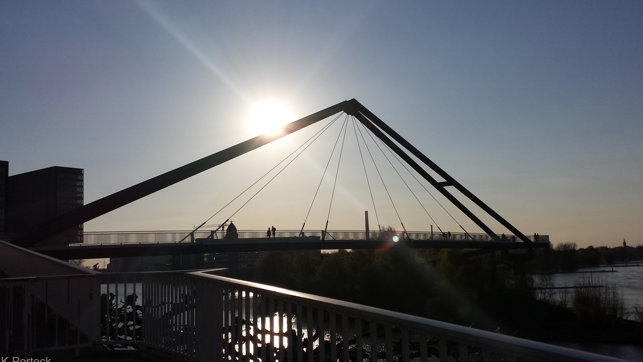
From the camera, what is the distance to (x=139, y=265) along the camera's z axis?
166ft

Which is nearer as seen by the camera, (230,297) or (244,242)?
(230,297)

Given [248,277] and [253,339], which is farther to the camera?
[248,277]

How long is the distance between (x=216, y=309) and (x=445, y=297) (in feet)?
152

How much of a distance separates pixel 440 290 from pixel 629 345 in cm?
1683

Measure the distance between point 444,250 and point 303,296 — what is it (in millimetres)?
51025

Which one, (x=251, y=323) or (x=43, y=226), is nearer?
(x=251, y=323)

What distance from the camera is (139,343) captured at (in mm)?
6454

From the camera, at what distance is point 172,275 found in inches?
231

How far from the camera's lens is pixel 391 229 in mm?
67152

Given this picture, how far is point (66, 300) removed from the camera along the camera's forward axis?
6.54 meters

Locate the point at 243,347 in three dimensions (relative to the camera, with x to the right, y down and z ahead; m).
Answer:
(-0.75, 1.60, 4.40)

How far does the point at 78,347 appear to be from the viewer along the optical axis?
608 centimetres

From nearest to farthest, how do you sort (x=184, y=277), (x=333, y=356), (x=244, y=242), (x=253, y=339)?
1. (x=333, y=356)
2. (x=253, y=339)
3. (x=184, y=277)
4. (x=244, y=242)

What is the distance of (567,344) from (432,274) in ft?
47.0

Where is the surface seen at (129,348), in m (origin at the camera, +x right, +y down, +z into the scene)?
(-2.72, 2.38, 6.51)

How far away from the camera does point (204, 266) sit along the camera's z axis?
52610 mm

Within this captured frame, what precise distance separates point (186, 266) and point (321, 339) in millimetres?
41932

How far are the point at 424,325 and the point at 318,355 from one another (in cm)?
157

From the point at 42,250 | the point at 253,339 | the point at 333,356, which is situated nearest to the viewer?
the point at 333,356

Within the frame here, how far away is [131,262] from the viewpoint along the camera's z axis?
55.0 meters

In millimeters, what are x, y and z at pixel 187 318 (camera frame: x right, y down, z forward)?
(-1598, 1639, 5451)

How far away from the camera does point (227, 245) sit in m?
31.1
